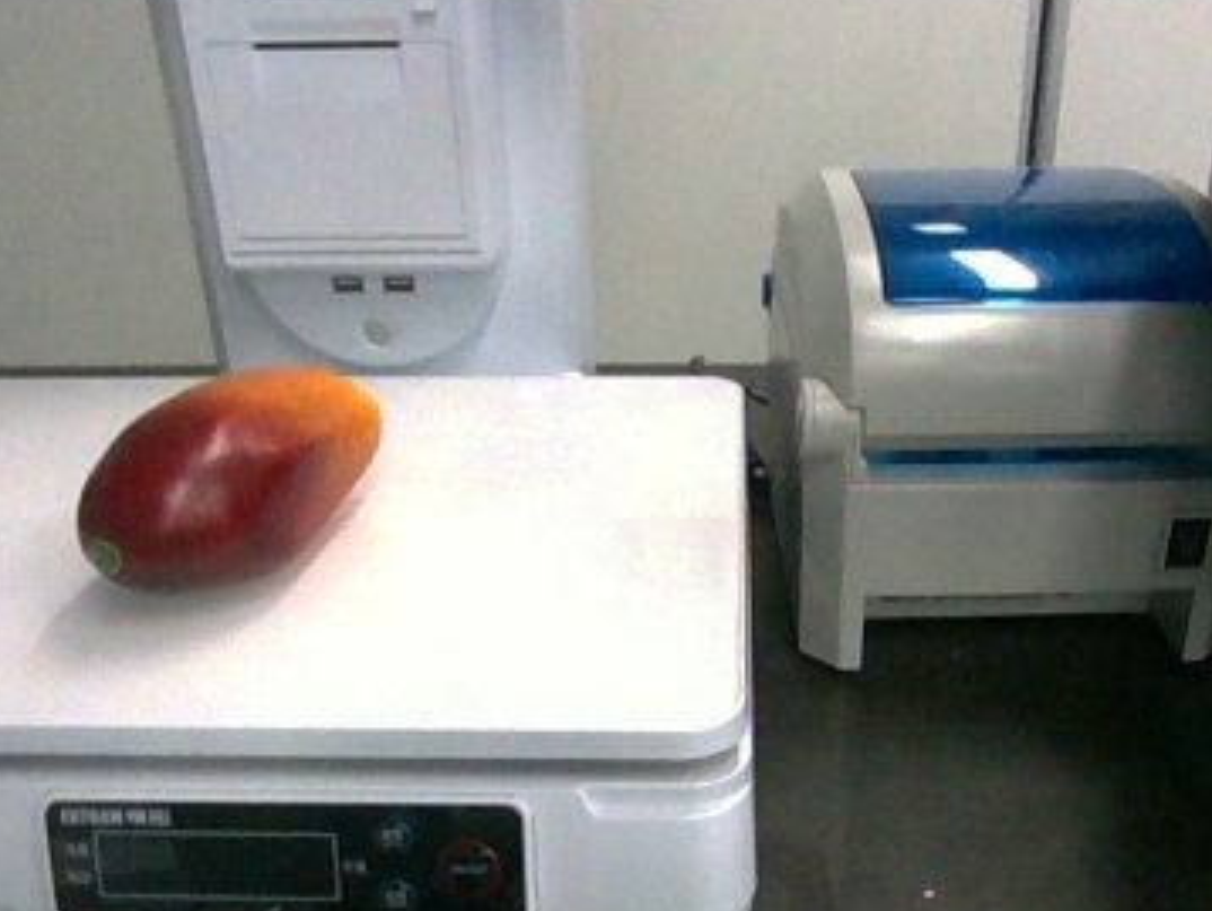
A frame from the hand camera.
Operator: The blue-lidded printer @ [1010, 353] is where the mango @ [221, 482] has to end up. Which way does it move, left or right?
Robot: Right.
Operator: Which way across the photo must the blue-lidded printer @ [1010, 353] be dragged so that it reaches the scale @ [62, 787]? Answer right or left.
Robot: Left.
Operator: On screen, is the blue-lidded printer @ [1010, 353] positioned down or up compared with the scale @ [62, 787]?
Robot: Up.
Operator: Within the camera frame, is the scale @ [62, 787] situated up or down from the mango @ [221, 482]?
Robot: Down.
